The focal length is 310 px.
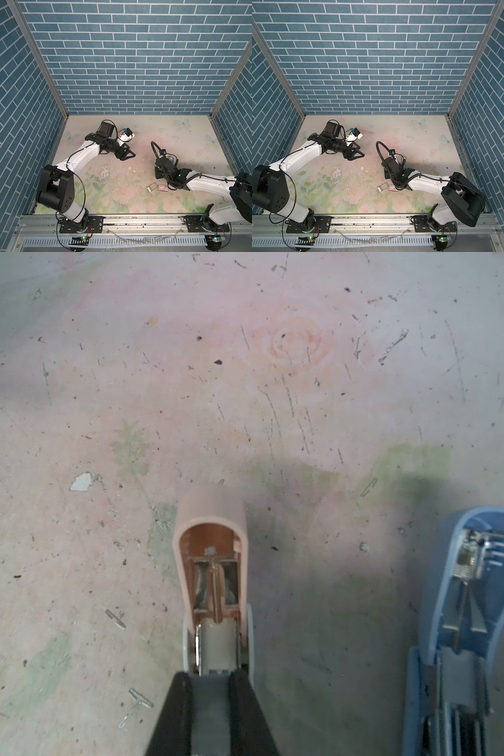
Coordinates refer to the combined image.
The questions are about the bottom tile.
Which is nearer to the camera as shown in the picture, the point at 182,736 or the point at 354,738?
the point at 182,736

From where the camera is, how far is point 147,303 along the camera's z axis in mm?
195

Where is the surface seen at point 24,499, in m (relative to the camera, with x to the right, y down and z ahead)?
(-0.123, -0.002, 0.153)

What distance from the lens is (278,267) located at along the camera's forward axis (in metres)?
0.208

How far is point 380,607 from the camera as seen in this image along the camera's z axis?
0.151 metres

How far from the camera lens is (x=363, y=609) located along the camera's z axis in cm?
15.0

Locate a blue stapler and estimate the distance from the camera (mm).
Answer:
(485,585), 136 mm

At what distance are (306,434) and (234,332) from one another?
0.076 meters

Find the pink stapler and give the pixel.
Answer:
(211, 527)

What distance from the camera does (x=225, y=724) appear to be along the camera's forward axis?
0.079m

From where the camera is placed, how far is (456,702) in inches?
5.09

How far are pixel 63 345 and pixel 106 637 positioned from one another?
166 mm

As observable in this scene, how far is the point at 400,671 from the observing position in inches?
5.70

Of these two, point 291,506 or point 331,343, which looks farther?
point 331,343

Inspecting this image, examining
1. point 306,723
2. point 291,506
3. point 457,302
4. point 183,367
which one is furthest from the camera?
point 457,302

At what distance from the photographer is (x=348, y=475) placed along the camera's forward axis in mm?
169

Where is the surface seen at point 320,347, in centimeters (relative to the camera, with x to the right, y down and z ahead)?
(3.8, -8.5, 19.1)

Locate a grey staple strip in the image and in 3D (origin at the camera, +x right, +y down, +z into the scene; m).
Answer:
(216, 709), at (-0.010, 0.050, 0.080)

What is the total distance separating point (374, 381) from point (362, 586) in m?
0.105

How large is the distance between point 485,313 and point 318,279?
0.096 metres
